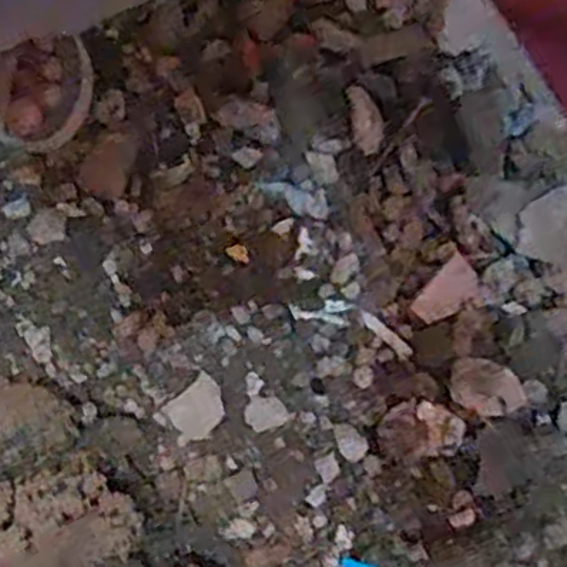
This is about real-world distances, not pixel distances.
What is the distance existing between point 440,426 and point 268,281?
15.3 cm

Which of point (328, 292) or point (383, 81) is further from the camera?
point (383, 81)

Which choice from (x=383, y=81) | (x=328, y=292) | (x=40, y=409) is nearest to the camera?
(x=40, y=409)

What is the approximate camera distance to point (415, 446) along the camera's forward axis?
1.754 ft

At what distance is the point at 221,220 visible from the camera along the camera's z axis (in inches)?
22.79

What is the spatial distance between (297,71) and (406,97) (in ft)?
0.27

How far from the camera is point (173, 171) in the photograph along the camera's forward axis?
589 millimetres

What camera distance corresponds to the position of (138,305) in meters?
0.55

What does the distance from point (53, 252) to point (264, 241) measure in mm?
149

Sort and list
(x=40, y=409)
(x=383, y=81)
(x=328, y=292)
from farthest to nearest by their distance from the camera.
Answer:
(x=383, y=81)
(x=328, y=292)
(x=40, y=409)

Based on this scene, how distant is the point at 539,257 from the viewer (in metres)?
0.61

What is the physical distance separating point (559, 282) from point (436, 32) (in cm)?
20.5

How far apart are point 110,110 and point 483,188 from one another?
275 millimetres

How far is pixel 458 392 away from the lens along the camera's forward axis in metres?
0.54

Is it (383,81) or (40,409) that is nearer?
(40,409)

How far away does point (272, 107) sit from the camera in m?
0.61

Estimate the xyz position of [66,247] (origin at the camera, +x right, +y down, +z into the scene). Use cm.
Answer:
(-15.2, -2.5, 54.8)

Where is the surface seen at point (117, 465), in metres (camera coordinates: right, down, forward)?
(-0.109, 0.119, 0.505)

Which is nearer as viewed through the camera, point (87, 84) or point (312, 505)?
point (312, 505)

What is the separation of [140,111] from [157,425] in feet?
0.76

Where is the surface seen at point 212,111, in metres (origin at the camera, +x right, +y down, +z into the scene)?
(-0.054, -0.123, 0.601)

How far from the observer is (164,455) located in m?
0.52

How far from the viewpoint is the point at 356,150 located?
0.61m
